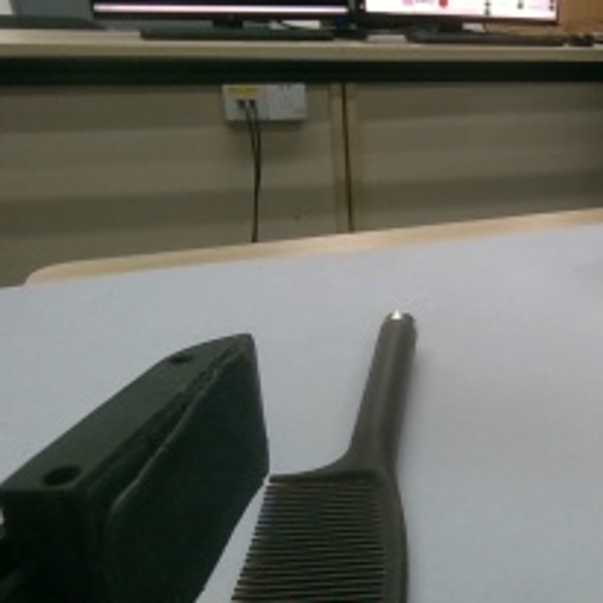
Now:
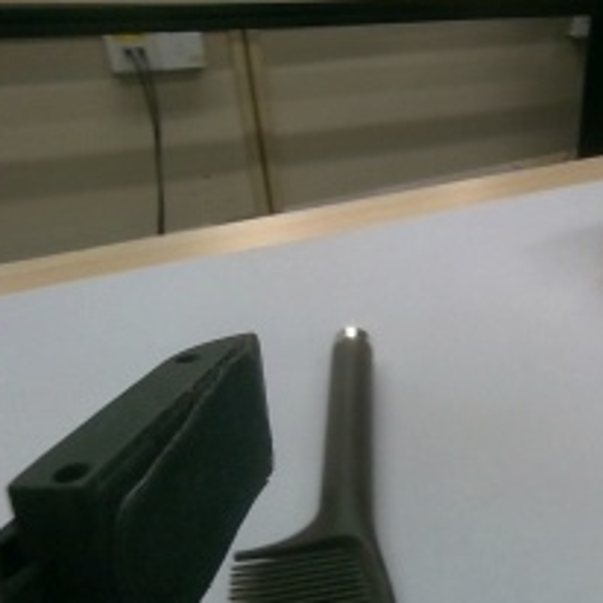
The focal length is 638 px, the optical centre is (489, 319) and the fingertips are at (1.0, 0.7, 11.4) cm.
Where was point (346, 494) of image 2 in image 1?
[375, 442]
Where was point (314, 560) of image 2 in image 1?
[340, 489]
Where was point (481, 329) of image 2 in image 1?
[522, 330]
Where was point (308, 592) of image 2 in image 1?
[329, 515]
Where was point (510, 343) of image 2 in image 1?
[548, 345]
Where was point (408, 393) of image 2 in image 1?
[445, 378]
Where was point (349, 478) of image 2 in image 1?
[380, 428]
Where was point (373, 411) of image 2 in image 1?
[409, 382]
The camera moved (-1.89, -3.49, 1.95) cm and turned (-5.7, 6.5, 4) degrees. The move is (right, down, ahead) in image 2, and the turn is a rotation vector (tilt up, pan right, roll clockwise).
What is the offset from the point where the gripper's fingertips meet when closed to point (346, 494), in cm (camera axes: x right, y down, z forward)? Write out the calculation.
Same point in image 1: (375, 442)
Lens distortion: small
With the camera's turn undone = (375, 442) rotated by (5.7, -6.5, -4) degrees = (308, 390)
Shift in y = 390 − 494 = -104 px
Pixels from centre = 390 − 319 = 71 px
Depth = (focal length × move down − pixels from centre × move ahead) / shift = (638 × (-3.49) − 71 × 1.95) / (-104) = (-2226.62 − 138.45) / (-104) = -2365.07 / (-104) = 22.7 cm
Right of the camera = (x − centre x) × depth / focal length = (346 − 489) × 22.7 / 638 = -5.1 cm
Down from the camera = (y − centre y) × depth / focal length = (494 − 319) × 22.7 / 638 = 6.2 cm
From the fingertips = (right, down, depth) − fingertips = (-5.1, 6.2, 22.7) − (1.0, 0.7, 11.4) = (-6.1, 5.5, 11.3) cm
If I closed now, would that point be between the fingertips? no
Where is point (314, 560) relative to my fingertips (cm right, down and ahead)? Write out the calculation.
Same point in image 1: (340, 489)
Lens distortion: small
With the camera's turn undone = (340, 489) rotated by (5.7, -6.5, -4) degrees = (276, 439)
Shift in y = 439 − 560 = -121 px
Pixels from centre = 439 − 319 = 120 px
Depth = (focal length × move down − pixels from centre × move ahead) / shift = (638 × (-3.49) − 120 × 1.95) / (-121) = (-2226.62 − 234) / (-121) = -2460.62 / (-121) = 20.3 cm
Right of the camera = (x − centre x) × depth / focal length = (314 − 489) × 20.3 / 638 = -5.6 cm
Down from the camera = (y − centre y) × depth / focal length = (560 − 319) × 20.3 / 638 = 7.7 cm
From the fingertips = (right, down, depth) − fingertips = (-5.6, 7.7, 20.3) − (1.0, 0.7, 11.4) = (-6.6, 7.0, 8.9) cm
If I closed now, would that point be between the fingertips? no
